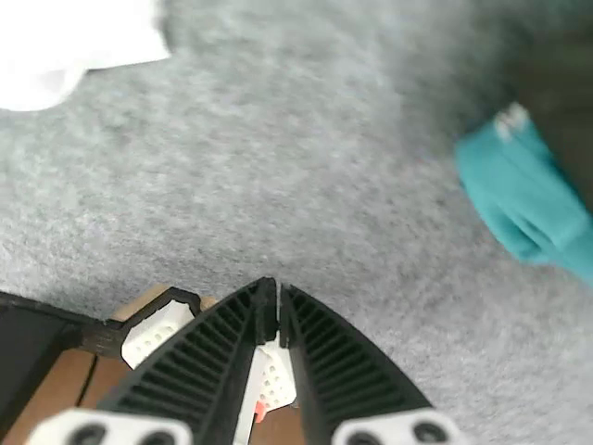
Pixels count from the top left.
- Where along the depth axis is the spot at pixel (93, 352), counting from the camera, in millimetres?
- approx. 285 mm
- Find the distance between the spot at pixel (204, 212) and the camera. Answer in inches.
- approx. 7.7 in
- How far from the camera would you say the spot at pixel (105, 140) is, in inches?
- approx. 7.0 in
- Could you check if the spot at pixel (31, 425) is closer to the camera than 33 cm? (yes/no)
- yes
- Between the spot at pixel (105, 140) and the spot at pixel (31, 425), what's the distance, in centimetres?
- approx. 18.2 cm
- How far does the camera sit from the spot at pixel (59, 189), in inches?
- approx. 7.8 in
